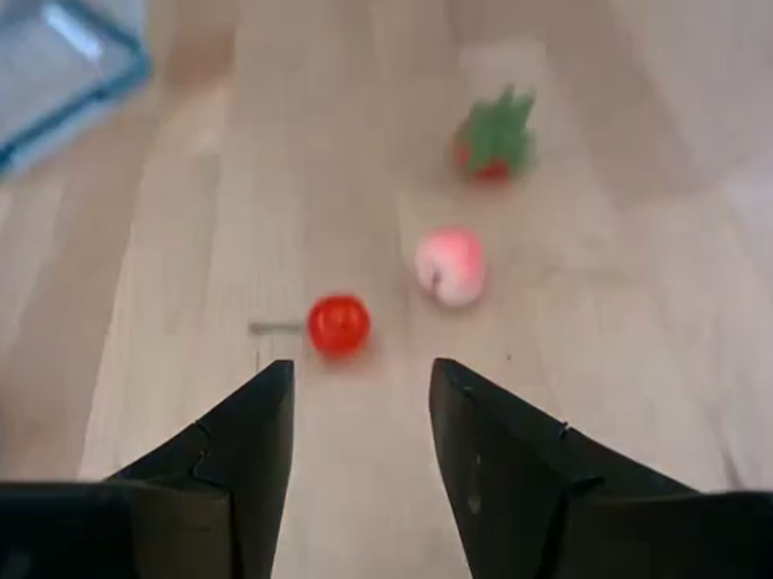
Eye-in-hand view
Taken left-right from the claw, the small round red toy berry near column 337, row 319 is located 0.3 centimetres left.
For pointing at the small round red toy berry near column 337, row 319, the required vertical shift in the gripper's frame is down.
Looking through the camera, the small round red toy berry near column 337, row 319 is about 20.4 centimetres away.
